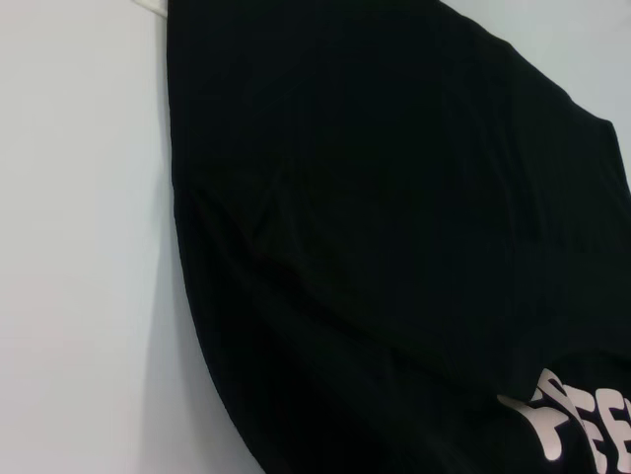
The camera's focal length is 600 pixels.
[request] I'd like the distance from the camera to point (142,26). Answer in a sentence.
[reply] It's roughly 27.9 cm from the lens.
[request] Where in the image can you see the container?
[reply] I can't tell, because I don't see any container.
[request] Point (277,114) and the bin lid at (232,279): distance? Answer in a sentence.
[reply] I don't see the bin lid anywhere in the frame.
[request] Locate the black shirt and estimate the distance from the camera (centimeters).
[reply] (394,197), 34.9 cm
